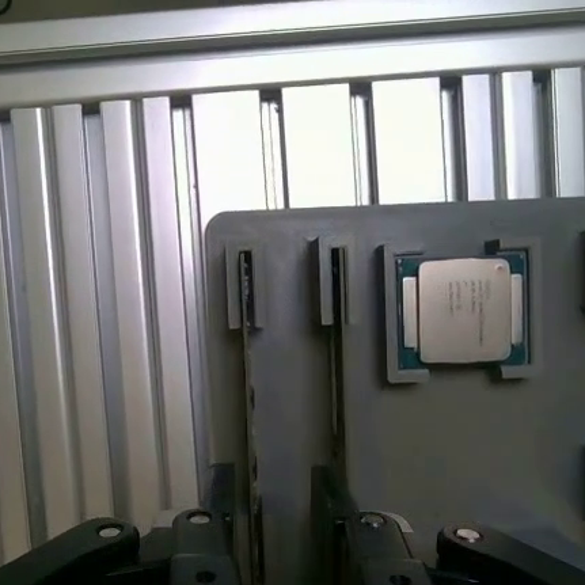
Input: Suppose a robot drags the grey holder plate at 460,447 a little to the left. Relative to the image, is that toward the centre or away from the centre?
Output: toward the centre
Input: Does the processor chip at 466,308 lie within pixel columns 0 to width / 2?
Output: no
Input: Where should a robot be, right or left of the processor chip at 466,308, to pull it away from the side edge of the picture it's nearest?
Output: left
